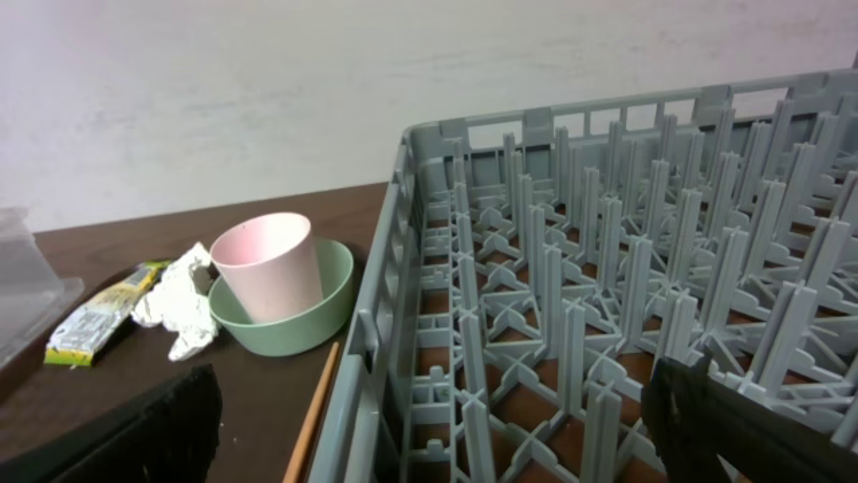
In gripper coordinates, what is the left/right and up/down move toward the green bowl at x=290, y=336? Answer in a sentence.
It's 3.9 inches left and 4.9 inches down in the gripper's frame.
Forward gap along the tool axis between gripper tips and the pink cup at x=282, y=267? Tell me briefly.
7.7 inches ahead.
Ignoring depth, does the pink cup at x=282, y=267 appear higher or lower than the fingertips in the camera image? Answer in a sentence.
In the camera image, the pink cup at x=282, y=267 appears higher than the fingertips.
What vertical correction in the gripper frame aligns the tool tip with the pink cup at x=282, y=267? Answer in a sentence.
The up/down move of the end effector in its own frame that lines it up with the pink cup at x=282, y=267 is 2.9 inches down.
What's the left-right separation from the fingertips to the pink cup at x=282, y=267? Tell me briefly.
4.0 inches left or so.
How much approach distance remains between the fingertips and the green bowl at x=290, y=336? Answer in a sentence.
The green bowl at x=290, y=336 is 7.4 inches ahead.
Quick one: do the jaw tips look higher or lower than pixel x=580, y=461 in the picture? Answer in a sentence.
The jaw tips are higher in the picture.
